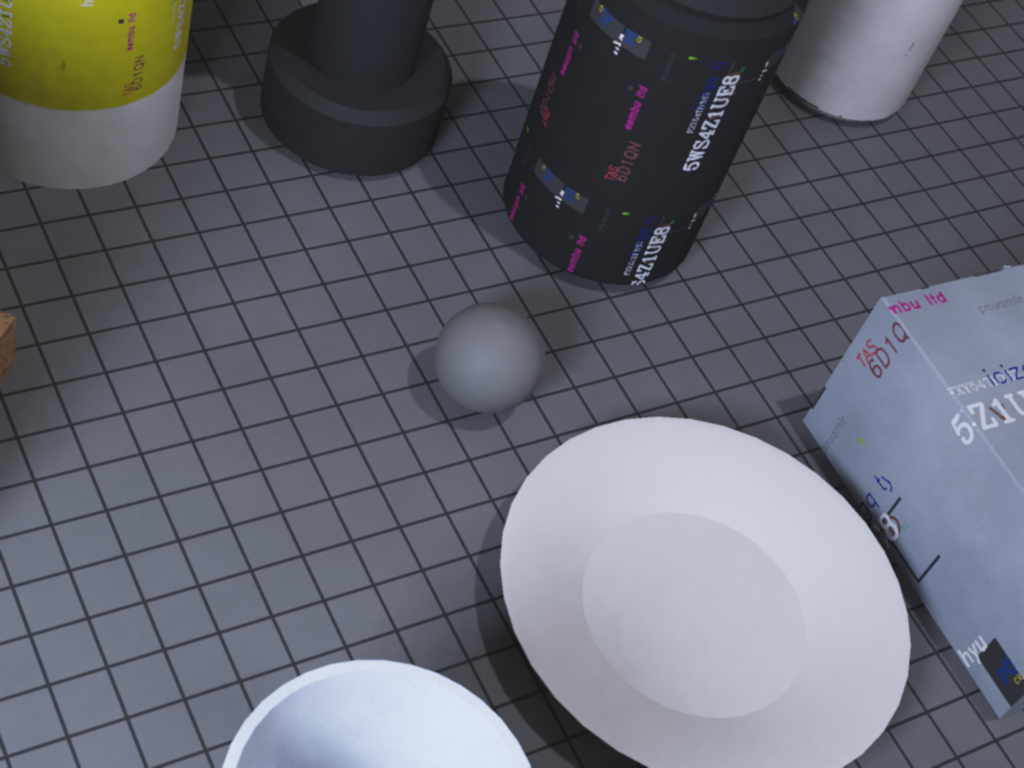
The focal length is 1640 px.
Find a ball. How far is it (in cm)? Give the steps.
Location: (489, 358)
Edge pixels: (434, 358), (544, 358)
Apparent size = 544 - 434 = 110 px
True size ~ 3.9 cm
Distance = focal length * true size / apparent size = 1640 * 3.9 / 110 = 58.1 cm
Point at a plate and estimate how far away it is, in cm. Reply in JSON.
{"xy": [704, 599], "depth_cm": 56.7}
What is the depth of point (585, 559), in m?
0.56
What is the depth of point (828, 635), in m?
0.56
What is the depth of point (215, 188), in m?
0.64
